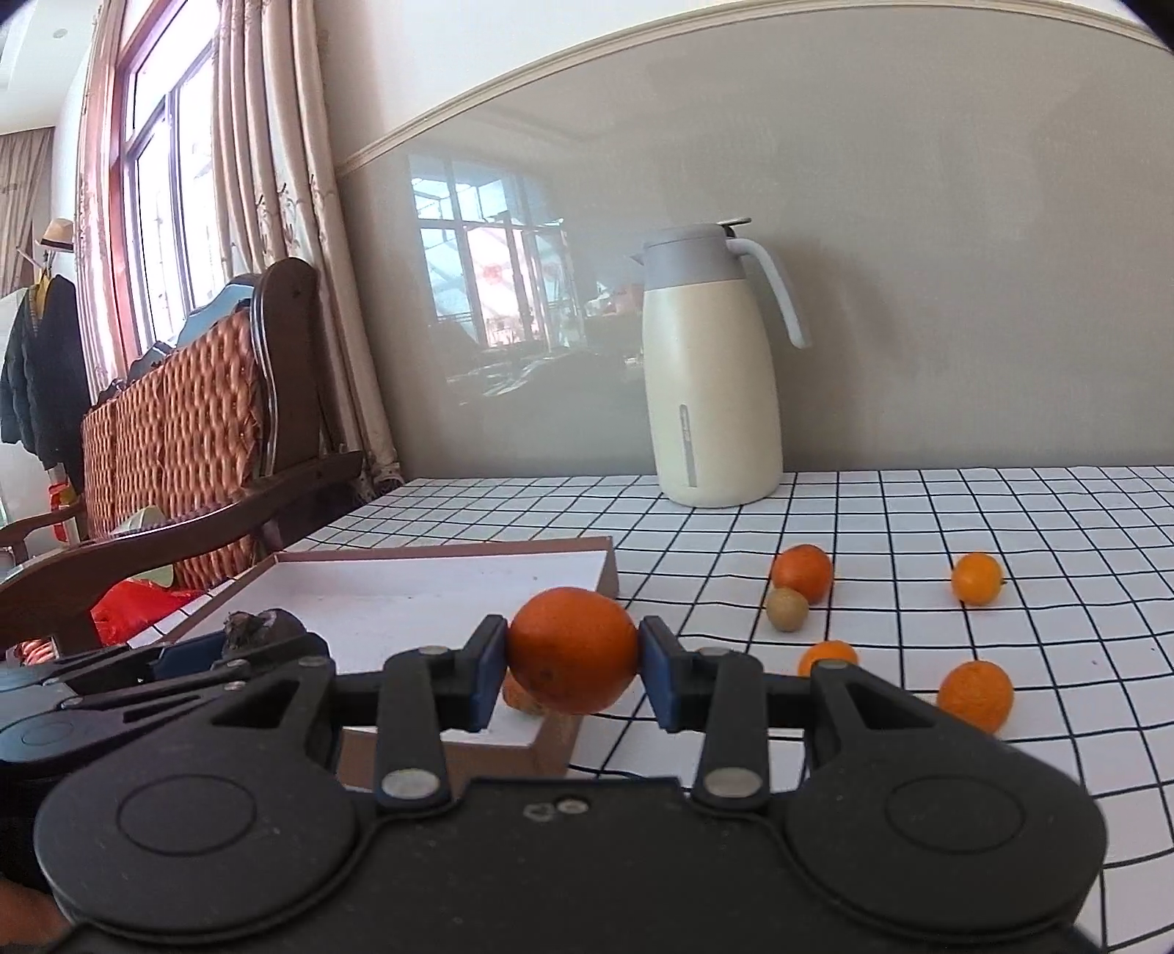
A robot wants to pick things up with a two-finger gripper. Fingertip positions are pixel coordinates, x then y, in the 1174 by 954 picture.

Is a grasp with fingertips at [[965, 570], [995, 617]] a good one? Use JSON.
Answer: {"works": true}

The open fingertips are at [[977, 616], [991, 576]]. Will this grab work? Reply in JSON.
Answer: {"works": true}

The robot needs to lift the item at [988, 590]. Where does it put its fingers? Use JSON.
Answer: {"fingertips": [[932, 583], [1016, 603]]}

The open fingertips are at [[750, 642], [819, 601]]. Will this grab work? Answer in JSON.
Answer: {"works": false, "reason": "blocked"}

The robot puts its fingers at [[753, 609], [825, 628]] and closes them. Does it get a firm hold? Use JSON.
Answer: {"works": true}

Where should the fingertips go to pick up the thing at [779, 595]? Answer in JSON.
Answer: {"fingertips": [[737, 613], [837, 629]]}

